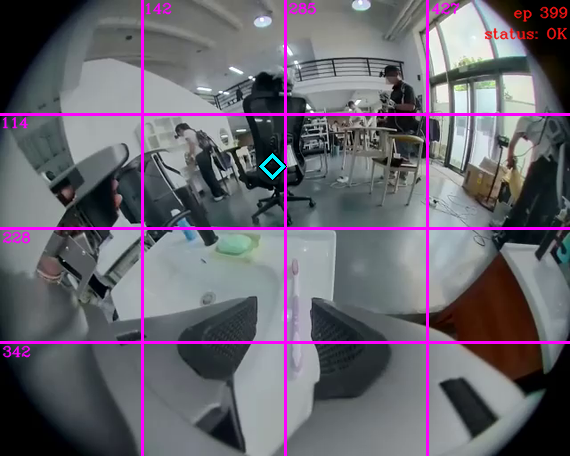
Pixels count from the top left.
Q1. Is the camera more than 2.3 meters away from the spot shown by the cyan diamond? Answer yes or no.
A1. no

